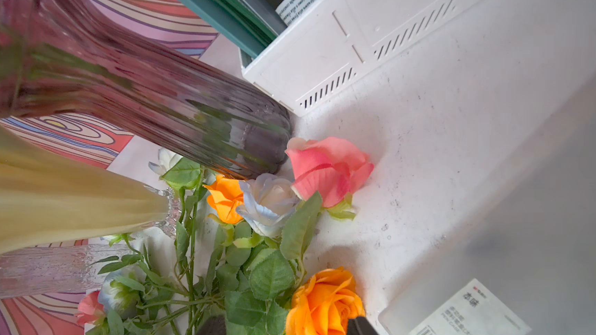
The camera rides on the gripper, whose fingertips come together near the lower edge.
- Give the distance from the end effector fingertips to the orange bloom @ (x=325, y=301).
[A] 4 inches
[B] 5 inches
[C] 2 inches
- A
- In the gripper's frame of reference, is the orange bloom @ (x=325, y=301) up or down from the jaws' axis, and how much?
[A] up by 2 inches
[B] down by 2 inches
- B
